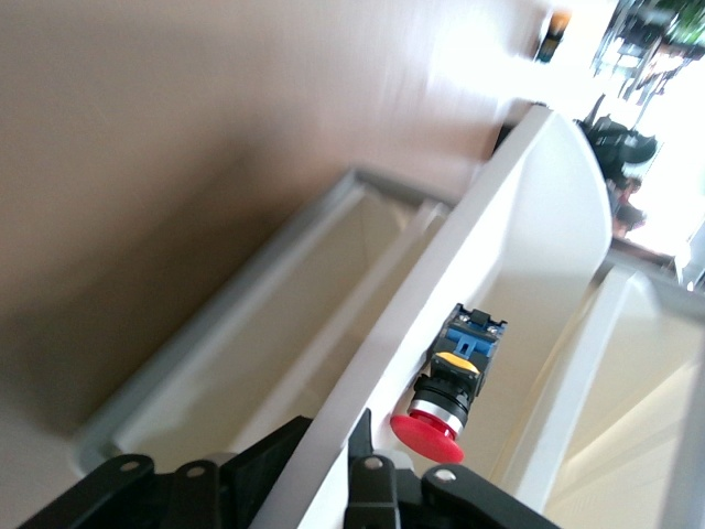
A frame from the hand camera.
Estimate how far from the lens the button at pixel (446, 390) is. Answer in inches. Depth: 7.2 in.
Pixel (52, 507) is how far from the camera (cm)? Its depth is about 9.3 cm.
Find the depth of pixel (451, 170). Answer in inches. The camera is 23.1 in from pixel (451, 170).
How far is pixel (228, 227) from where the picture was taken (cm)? About 26.9 cm.
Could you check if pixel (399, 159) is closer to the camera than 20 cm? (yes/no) no
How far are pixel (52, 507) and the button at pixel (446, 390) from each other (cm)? About 13.9 cm, straight-line.
